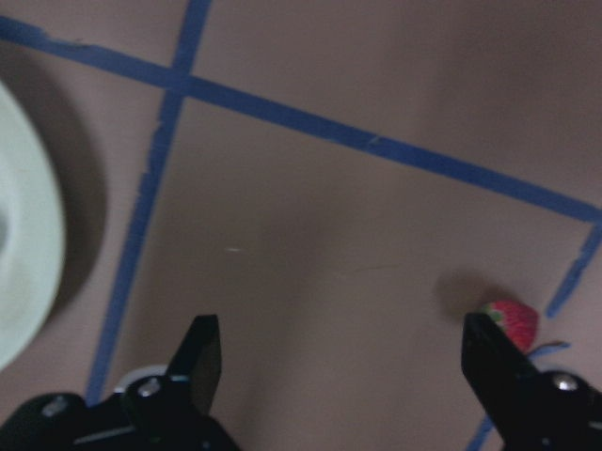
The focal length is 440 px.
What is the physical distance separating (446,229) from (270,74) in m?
0.118

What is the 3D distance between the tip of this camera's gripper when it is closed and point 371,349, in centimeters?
10.3

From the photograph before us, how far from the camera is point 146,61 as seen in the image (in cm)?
20.0

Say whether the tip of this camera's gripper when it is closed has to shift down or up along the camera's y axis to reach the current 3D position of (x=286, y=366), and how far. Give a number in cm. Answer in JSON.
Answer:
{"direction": "down", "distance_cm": 4.5}

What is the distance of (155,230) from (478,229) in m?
0.167

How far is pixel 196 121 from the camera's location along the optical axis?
0.688 ft

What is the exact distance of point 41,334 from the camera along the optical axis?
0.796ft

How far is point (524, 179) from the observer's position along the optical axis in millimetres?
221

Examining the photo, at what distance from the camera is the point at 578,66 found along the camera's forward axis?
20.3 cm

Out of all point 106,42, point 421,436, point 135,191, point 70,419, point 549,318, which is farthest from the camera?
point 421,436

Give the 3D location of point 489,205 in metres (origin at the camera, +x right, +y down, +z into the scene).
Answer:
(0.093, -0.010, 0.225)

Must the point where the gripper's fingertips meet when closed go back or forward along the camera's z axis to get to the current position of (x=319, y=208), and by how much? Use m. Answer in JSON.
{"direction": "forward", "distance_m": 0.066}

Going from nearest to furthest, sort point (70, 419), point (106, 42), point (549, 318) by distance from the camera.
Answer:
1. point (70, 419)
2. point (106, 42)
3. point (549, 318)

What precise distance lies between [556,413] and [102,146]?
0.681ft

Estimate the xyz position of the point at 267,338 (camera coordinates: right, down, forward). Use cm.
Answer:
(-2.3, 6.5, 25.0)

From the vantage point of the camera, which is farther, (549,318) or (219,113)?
(549,318)

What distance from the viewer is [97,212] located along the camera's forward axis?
0.221 m

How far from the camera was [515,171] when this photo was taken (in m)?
0.219

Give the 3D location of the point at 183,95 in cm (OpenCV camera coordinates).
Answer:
(-5.8, -6.0, 20.6)

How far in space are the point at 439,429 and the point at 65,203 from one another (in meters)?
0.252

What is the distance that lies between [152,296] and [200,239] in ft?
0.141

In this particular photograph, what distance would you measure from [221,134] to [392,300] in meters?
0.127

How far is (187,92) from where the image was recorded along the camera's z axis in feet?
0.673

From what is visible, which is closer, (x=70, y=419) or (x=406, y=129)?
(x=70, y=419)

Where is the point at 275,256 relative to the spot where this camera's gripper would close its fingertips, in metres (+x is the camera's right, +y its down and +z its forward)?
(-0.029, -0.021, 0.074)

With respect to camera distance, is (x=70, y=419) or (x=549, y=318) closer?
(x=70, y=419)

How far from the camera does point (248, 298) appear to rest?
241 millimetres
